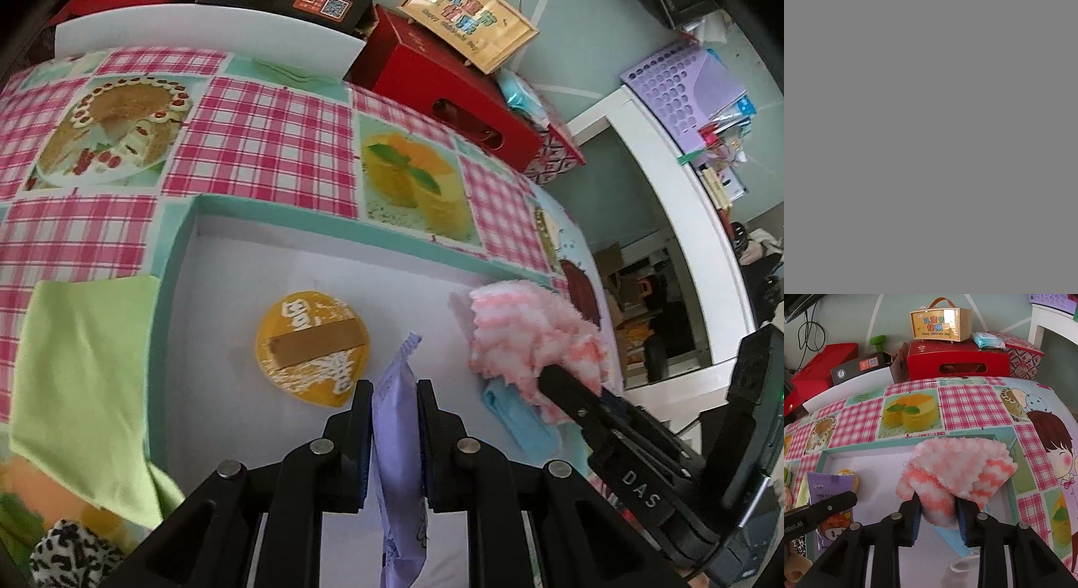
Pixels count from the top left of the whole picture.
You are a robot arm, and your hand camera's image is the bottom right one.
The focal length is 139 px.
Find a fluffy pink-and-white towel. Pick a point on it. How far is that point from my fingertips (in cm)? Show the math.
Where the fingertips would meet: at (938, 491), depth ≈ 12.9 cm
Fluffy pink-and-white towel: at (953, 470), depth ≈ 11.6 cm
Forward = object depth - fingertip depth = 11.6 - 12.9 = -1.3 cm
Right of the fingertips ≈ 1.2 cm
Down from the fingertips ≈ -2.2 cm
Straight-line distance = √(forward² + right² + down²) = √((-1.3)² + 1.2² + (-2.2)²) = 2.8 cm
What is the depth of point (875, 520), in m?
0.155
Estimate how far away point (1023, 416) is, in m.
0.226
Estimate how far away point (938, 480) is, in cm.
10.8
